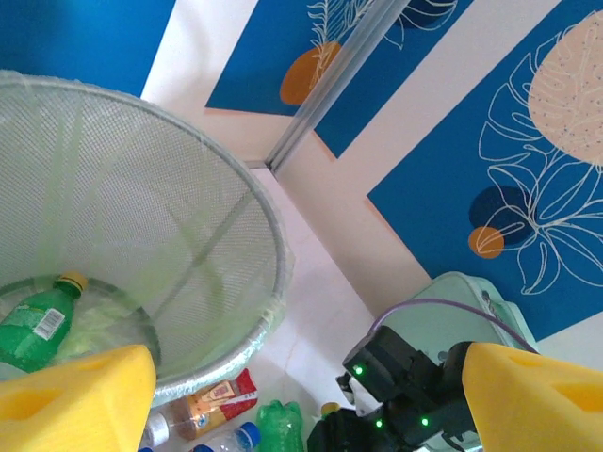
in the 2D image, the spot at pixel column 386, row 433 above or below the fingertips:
below
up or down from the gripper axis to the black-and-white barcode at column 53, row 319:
down
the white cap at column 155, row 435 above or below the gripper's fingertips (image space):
below
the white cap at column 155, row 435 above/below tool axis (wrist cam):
29.7 centimeters down
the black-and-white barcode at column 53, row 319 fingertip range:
40.1 centimeters
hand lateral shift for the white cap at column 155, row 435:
15.8 centimeters left
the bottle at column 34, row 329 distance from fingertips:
39.0 centimeters
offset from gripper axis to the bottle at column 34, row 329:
27.1 centimeters left; 18.1 centimeters down
